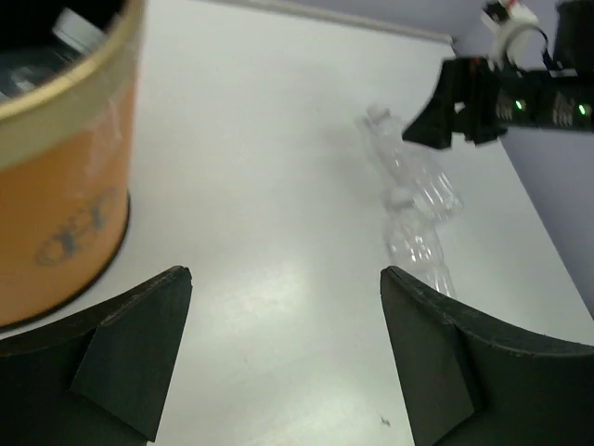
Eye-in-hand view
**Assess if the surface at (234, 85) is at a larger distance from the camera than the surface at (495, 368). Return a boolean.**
true

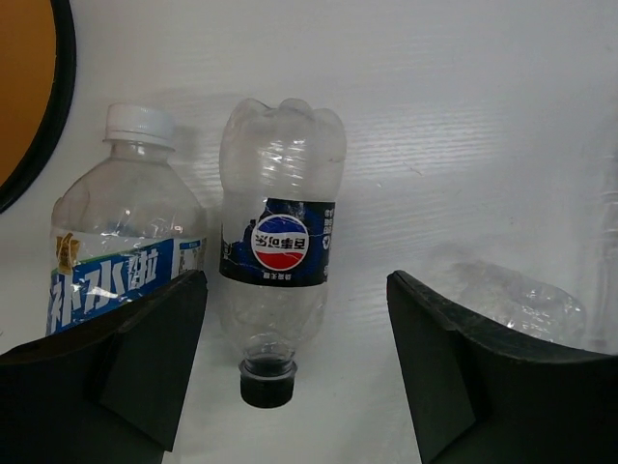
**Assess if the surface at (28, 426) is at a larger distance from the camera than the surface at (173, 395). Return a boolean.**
false

